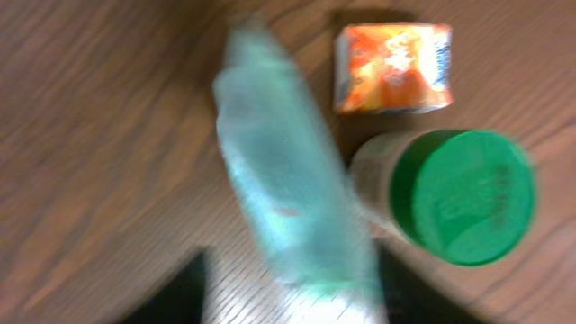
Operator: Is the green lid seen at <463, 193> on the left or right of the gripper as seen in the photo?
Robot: Right.
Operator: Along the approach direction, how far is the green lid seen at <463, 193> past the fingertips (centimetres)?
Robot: 4.2 centimetres.
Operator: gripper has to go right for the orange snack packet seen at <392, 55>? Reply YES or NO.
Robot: YES.
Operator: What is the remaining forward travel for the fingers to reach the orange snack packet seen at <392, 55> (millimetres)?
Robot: 124 millimetres.
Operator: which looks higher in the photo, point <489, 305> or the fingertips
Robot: The fingertips.
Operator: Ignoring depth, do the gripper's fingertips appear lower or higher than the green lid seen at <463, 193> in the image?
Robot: Lower.
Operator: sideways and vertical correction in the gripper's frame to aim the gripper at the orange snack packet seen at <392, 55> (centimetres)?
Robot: Right: 6.7 centimetres and up: 5.5 centimetres.
